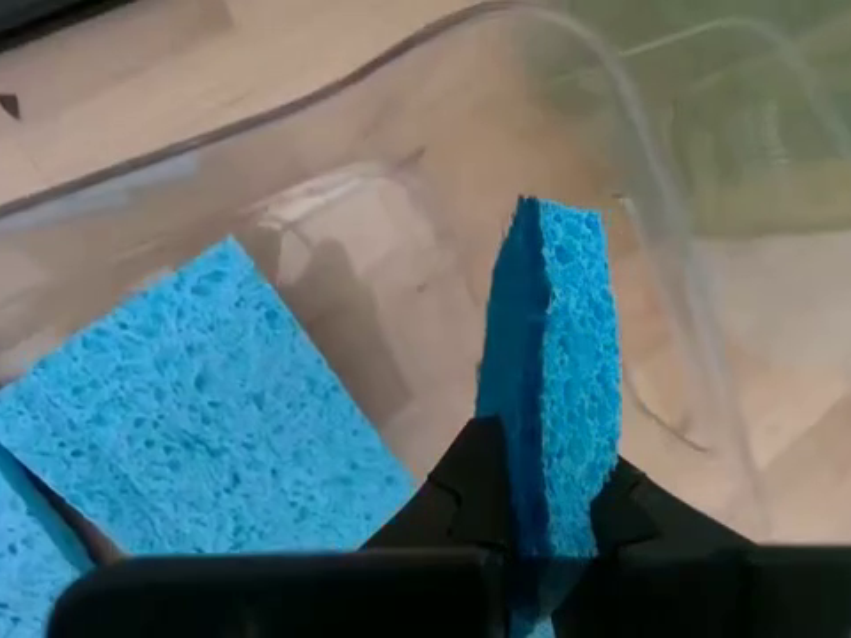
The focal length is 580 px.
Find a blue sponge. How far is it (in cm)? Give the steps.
Pixel: (187, 422)
Edges: (97, 526), (326, 361)
Span in the image = √((326 - 97)² + (526 - 361)²) = 282 px
Physical span ≈ 7.6 cm
Depth = focal length × physical span / span in the image = 580 × 7.6 / 282 = 15.6 cm
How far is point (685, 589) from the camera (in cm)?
4.3
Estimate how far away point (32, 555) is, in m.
0.154
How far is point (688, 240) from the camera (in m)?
0.252
